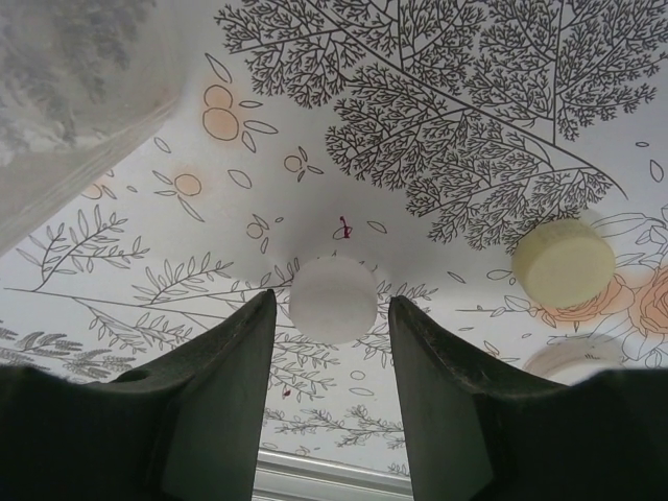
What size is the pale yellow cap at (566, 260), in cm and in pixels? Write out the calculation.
True span ≈ 2.8 cm
Edges: (524, 289), (601, 238)
Span in the image = √((601 − 524)² + (289 − 238)²) = 92 px
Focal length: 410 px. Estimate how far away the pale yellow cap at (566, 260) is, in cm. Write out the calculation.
Depth = focal length × true span / span in the image = 410 × 2.8 / 92 = 12.5 cm
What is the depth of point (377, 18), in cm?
10.7
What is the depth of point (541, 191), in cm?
13.2
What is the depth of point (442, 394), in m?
0.076
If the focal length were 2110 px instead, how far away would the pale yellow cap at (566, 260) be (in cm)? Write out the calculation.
Depth = focal length × true span / span in the image = 2110 × 2.8 / 92 = 64.2 cm
